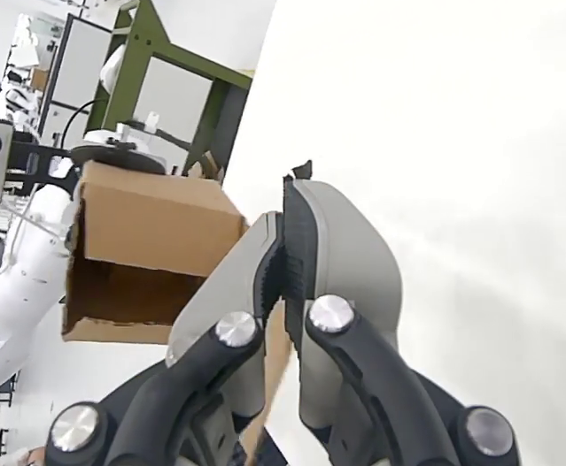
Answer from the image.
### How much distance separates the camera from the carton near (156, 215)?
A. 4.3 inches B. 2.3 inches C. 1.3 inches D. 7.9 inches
D

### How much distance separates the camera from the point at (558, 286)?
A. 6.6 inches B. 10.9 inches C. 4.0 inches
B

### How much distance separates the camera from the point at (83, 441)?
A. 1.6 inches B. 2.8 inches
B

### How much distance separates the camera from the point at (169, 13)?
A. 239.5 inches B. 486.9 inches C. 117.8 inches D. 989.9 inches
C

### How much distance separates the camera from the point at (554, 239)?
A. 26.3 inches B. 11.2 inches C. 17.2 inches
B

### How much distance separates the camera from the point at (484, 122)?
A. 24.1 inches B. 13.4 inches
B

